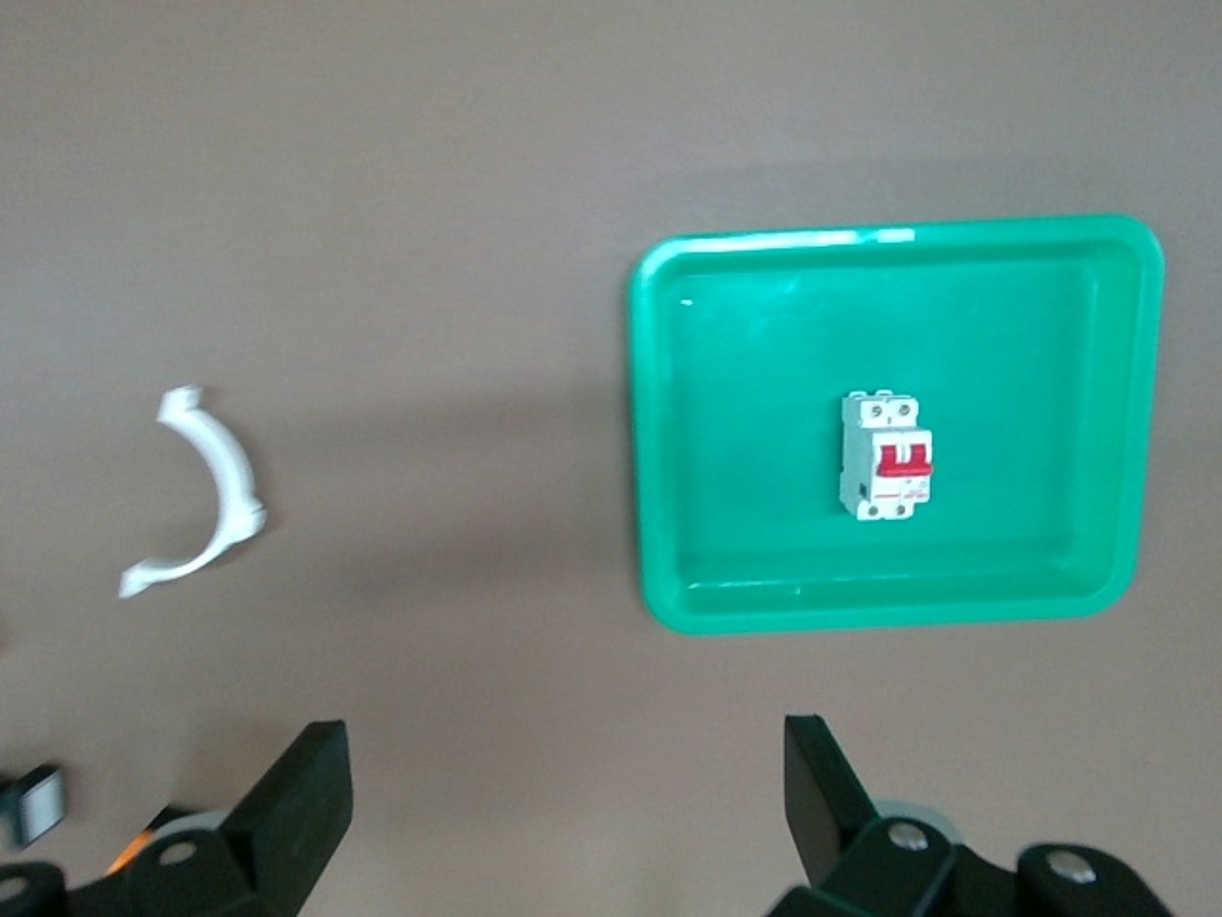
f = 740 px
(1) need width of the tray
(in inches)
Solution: 13.1
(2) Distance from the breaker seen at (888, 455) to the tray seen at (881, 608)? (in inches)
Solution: 4.8
